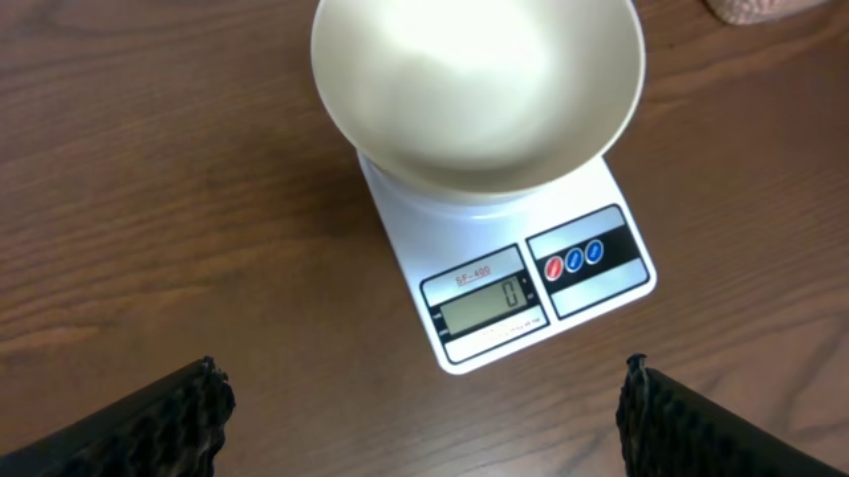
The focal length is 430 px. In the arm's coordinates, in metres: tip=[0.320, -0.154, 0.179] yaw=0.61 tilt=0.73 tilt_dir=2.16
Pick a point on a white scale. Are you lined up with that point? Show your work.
White scale: pixel (523, 265)
Where the gripper would land if lowered straight down: (419, 370)
Offset right in the image: about 0.065 m
Offset up in the image: about 0.065 m
Image right, in the arm's axes = (cos(yaw), sin(yaw)) = (cos(0.61), sin(0.61)) = (0.820, 0.573)
Image up, in the arm's axes = (-sin(yaw), cos(yaw)) = (-0.573, 0.820)
Move = offset right * image right + offset up * image up = 0.065 * (0.820, 0.573) + 0.065 * (-0.573, 0.820) = (0.016, 0.091) m
New position = tip + move = (0.320, -0.154) + (0.016, 0.091) = (0.336, -0.063) m
Length of the move = sqrt(0.016^2 + 0.091^2) = 0.092 m
Lined up (within 0.02 m)? 0.092 >= 0.02, so no
